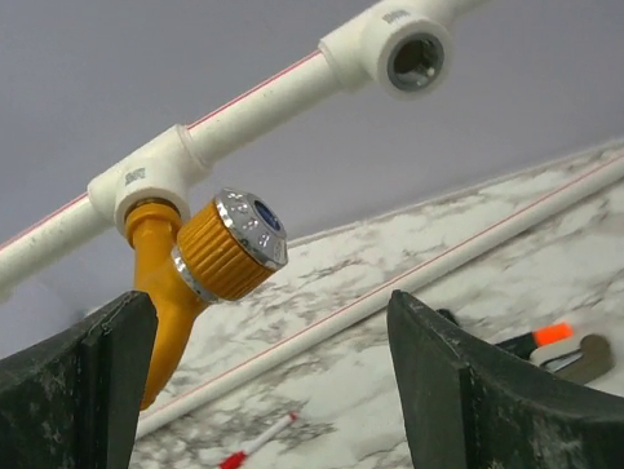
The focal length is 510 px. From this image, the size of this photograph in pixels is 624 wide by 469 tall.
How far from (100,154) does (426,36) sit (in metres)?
0.630

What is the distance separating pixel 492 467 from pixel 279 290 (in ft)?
2.279

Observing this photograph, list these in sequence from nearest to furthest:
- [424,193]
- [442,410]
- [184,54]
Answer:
[442,410] → [184,54] → [424,193]

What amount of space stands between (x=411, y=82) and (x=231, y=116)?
0.094 meters

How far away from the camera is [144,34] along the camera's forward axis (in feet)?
2.005

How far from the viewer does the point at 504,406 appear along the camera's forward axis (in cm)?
7.1

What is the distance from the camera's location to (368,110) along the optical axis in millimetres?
666

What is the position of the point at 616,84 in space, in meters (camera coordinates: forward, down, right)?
(0.621, -0.180, 0.366)

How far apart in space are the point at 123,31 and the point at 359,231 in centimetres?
42.3

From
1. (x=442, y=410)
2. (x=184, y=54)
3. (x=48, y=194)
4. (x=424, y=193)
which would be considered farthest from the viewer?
(x=48, y=194)

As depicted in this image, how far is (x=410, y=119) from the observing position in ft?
2.202

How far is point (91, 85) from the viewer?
666 millimetres

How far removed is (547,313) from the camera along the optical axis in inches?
21.30

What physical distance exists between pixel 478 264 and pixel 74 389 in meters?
0.589

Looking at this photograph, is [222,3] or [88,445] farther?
[222,3]

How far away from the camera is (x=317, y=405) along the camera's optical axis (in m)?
0.586

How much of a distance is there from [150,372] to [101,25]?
1.847 ft

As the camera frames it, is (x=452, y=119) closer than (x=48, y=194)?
Yes

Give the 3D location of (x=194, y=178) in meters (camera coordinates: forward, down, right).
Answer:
(0.270, -0.030, -0.063)

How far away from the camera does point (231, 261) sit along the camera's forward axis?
175 mm

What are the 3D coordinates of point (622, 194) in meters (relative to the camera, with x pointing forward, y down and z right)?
(0.605, -0.047, 0.363)

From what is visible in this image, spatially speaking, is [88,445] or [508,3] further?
[508,3]

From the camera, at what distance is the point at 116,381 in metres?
0.115
